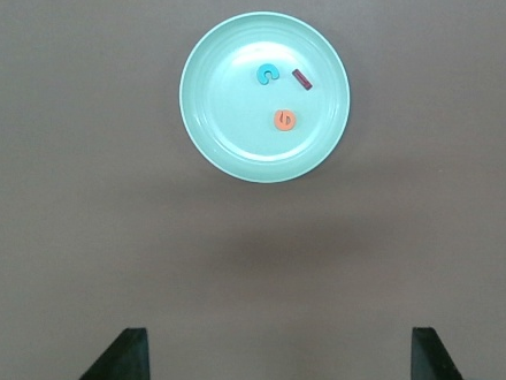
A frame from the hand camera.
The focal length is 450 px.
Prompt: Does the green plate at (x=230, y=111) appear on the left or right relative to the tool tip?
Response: left

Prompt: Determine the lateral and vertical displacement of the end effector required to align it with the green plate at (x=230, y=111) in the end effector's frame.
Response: 8.5 cm to the left / 9.8 cm up

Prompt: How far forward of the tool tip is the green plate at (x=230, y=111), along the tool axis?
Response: 38.1 cm

